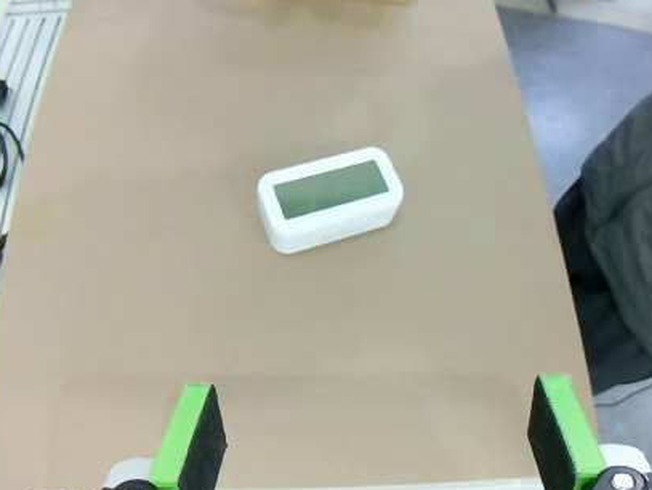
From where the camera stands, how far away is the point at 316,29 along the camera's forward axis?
715mm

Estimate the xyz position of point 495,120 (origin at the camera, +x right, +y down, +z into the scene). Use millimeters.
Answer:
(207, -152, 682)

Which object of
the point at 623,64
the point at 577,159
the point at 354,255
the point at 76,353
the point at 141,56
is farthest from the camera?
the point at 623,64

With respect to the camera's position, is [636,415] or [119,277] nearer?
[119,277]

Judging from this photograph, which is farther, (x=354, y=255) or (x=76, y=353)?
(x=354, y=255)

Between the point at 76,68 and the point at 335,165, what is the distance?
1.169 feet

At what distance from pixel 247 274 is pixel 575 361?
0.346m

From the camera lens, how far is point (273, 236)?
55.1 cm

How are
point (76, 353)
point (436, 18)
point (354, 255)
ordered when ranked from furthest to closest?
1. point (436, 18)
2. point (354, 255)
3. point (76, 353)

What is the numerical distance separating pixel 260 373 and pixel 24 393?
0.745 feet

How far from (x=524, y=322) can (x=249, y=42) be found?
465 mm

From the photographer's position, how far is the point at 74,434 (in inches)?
18.73

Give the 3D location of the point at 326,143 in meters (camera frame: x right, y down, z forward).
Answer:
(-0.001, -0.112, 0.638)

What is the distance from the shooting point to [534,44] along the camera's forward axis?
2.044 meters

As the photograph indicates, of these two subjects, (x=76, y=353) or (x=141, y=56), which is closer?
(x=76, y=353)

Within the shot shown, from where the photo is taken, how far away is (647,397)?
1.430 m

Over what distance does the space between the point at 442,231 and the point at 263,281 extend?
195mm

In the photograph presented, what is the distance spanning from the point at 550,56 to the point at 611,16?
52.1cm

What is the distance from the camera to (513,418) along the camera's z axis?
524 millimetres

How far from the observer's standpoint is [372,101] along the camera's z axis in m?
0.671

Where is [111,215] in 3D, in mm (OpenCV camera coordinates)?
(-222, -29, 573)

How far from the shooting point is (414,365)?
539 mm

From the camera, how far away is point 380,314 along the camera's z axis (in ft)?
1.834
